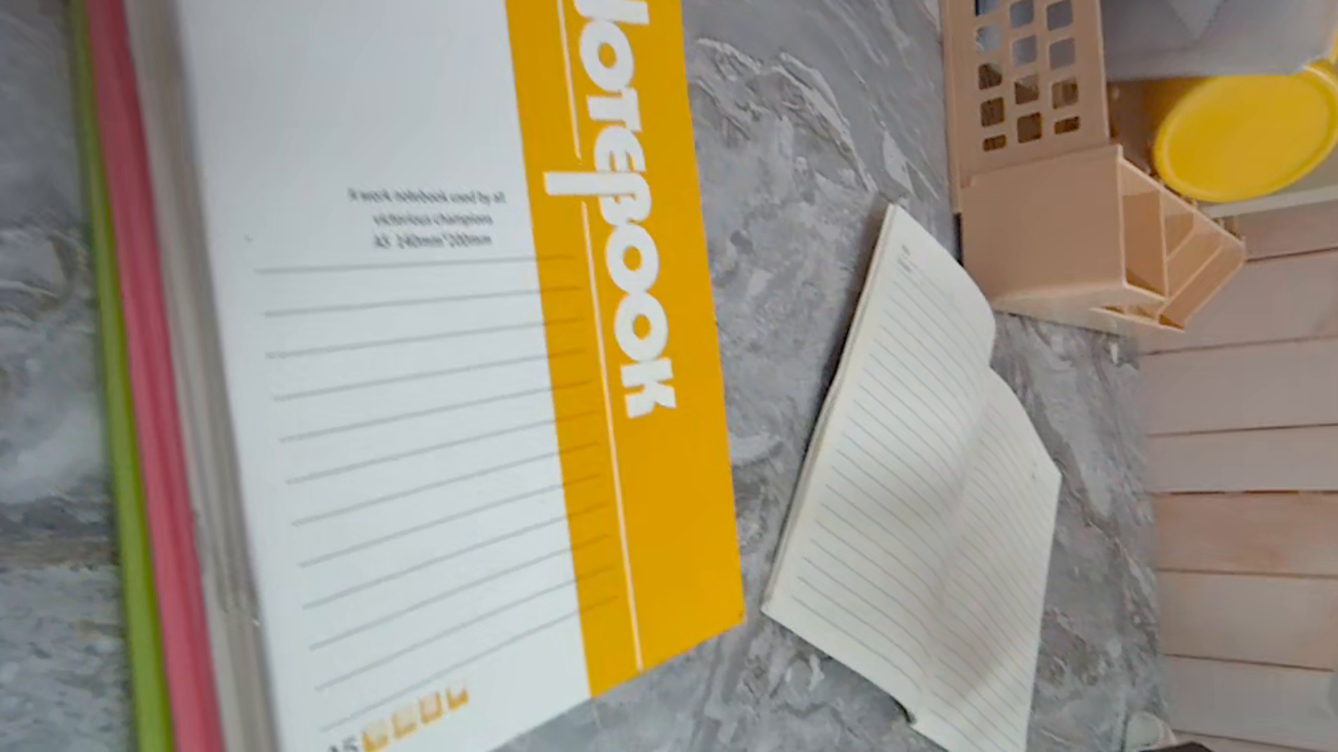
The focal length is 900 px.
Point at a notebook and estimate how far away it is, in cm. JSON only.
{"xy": [390, 53], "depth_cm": 20.4}
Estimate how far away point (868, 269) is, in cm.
42.9
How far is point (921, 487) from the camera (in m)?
0.426
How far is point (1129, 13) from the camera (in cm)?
49.3
